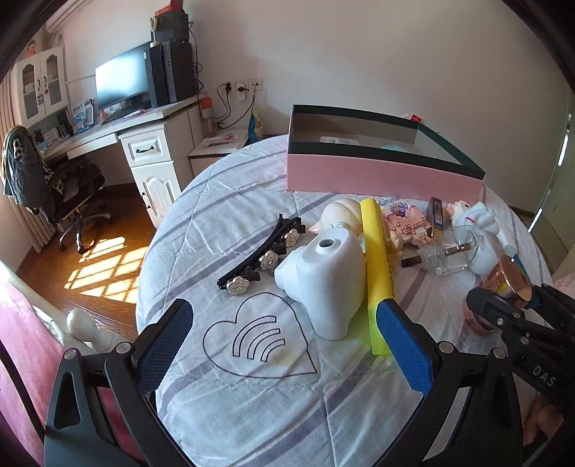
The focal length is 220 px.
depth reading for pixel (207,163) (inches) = 42.9
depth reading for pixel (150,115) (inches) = 29.8
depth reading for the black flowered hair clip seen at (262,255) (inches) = 6.5
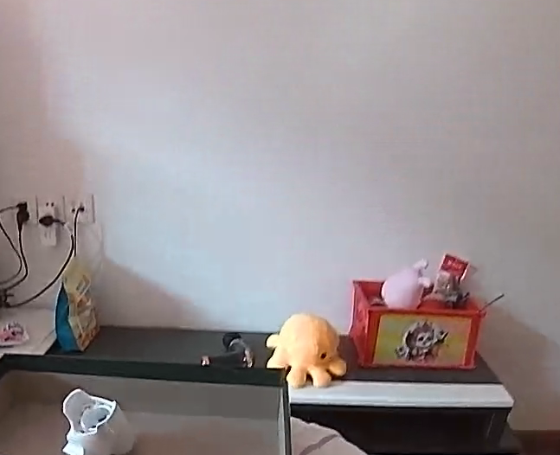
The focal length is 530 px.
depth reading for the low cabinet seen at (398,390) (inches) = 46.7
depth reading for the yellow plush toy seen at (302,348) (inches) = 47.3
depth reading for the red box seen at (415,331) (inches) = 50.9
